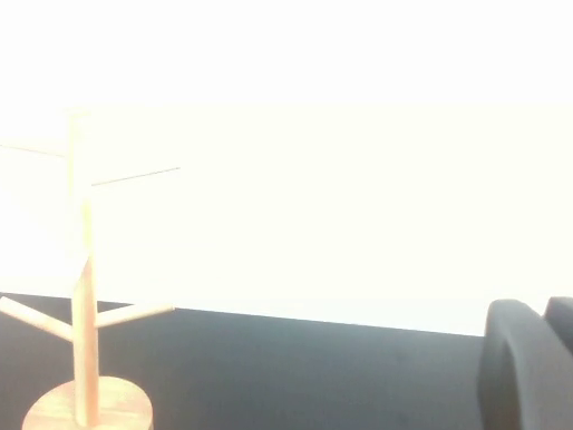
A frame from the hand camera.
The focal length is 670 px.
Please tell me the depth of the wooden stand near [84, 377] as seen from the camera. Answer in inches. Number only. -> 24.0
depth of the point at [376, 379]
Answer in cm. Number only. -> 72.7
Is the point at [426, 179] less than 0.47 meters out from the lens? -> no
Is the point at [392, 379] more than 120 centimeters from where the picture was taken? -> no
